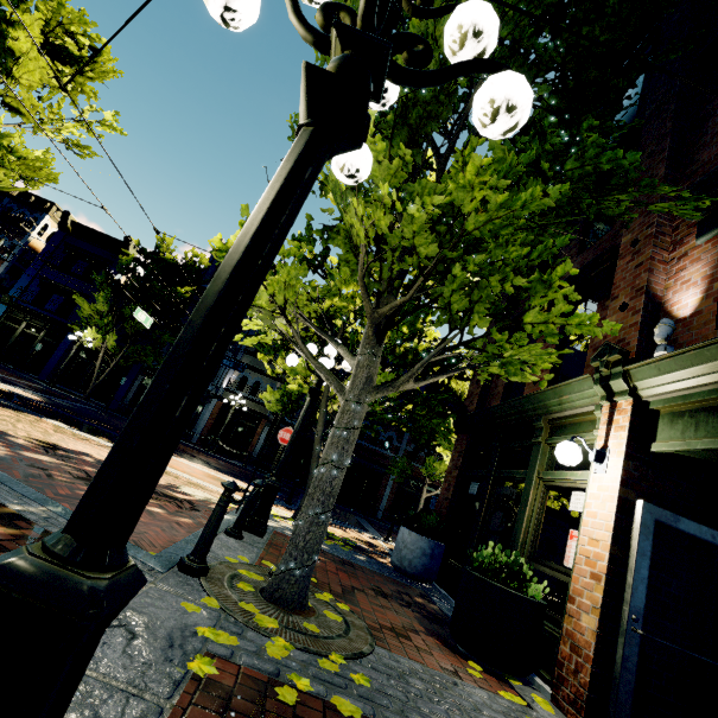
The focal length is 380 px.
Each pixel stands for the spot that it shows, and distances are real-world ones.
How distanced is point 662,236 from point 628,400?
98.9 inches

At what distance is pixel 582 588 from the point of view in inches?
170

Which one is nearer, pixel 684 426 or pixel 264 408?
pixel 684 426

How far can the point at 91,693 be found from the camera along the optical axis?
1.77 metres

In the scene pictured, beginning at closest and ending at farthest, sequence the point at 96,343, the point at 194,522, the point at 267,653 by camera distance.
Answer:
1. the point at 267,653
2. the point at 194,522
3. the point at 96,343

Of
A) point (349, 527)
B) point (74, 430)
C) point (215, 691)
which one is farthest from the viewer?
point (349, 527)

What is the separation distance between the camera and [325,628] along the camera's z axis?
11.8 feet

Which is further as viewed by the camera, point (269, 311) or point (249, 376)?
point (249, 376)

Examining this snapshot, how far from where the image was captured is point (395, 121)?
4150mm

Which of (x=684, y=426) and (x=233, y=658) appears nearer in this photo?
(x=233, y=658)

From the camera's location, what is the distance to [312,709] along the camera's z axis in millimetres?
2392

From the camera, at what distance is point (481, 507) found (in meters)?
7.56

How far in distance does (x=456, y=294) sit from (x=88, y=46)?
45.5 ft

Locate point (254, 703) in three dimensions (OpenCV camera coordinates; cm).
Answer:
(-61, 200, 223)

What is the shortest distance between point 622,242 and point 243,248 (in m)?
6.83

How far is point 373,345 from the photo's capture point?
4448mm

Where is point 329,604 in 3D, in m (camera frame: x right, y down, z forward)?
(-0.34, 2.75, 4.29)

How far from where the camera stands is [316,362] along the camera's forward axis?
4.53 meters

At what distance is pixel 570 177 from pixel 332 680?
5.50 metres

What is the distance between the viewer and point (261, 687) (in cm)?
239

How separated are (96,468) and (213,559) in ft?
14.0

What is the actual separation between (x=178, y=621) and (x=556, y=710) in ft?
13.0

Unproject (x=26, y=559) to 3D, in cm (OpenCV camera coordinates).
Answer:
(-78, 47, 89)
